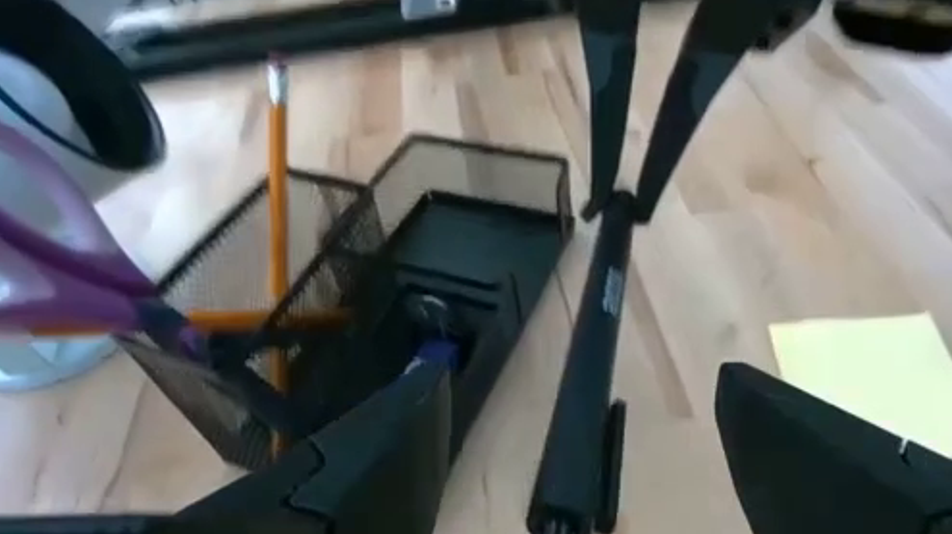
[request] For the fingertips to meet the pencil at pixel <278, 74>, what sideways, vertical and forward/back shift is required?
[a] left 124mm, up 47mm, forward 198mm [b] left 124mm, down 47mm, forward 198mm [c] right 124mm, down 47mm, forward 198mm [d] right 124mm, up 47mm, forward 198mm
[reply] a
